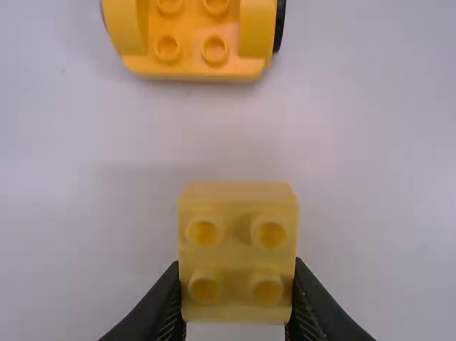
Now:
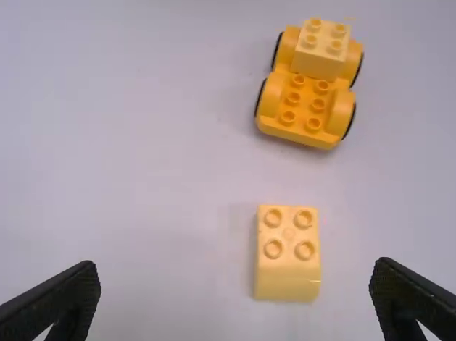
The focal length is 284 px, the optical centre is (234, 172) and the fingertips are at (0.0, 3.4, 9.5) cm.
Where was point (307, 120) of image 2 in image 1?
[201, 44]
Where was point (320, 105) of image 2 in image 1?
[218, 1]
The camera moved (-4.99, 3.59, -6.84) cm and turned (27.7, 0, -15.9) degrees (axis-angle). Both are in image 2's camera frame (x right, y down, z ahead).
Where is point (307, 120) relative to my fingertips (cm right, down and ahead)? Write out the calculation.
Same point in image 1: (201, 44)
Lens distortion: small
With the camera's turn undone = (201, 44) rotated by (-27.7, 0, 15.9) degrees = (219, 184)
Shift in x = 219 − 307 = -88 px
Pixels from centre = 219 − 234 = -15 px
Depth = (focal length × move right − pixels from centre × move ahead) / shift = (284 × (-4.99) − (-15) × (-6.84)) / (-88) = (-1417.16 − 102.6) / (-88) = -1519.76 / (-88) = 17.3 cm
Right of the camera = (x − centre x) × depth / focal length = (307 − 234) × 17.3 / 284 = 4.4 cm
Down from the camera = (y − centre y) × depth / focal length = (120 − 172) × 17.3 / 284 = -3.2 cm
From the fingertips = (right, down, depth) − fingertips = (4.4, -3.2, 17.3) − (0.0, 3.4, 9.5) = (4.4, -6.6, 7.8) cm
Between the fingers? no
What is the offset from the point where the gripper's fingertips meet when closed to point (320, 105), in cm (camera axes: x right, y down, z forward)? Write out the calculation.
Same point in image 1: (218, 1)
Lens distortion: small
With the camera's turn undone = (218, 1) rotated by (-27.7, 0, 15.9) degrees = (243, 156)
Shift in x = 243 − 320 = -77 px
Pixels from centre = 243 − 234 = 9 px
Depth = (focal length × move right − pixels from centre × move ahead) / shift = (284 × (-4.99) − 9 × (-6.84)) / (-77) = (-1417.16 − (-61.56)) / (-77) = -1355.6 / (-77) = 17.6 cm
Right of the camera = (x − centre x) × depth / focal length = (320 − 234) × 17.6 / 284 = 5.3 cm
Down from the camera = (y − centre y) × depth / focal length = (105 − 172) × 17.6 / 284 = -4.2 cm
From the fingertips = (right, down, depth) − fingertips = (5.3, -4.2, 17.6) − (0.0, 3.4, 9.5) = (5.3, -7.6, 8.1) cm
Between the fingers? no
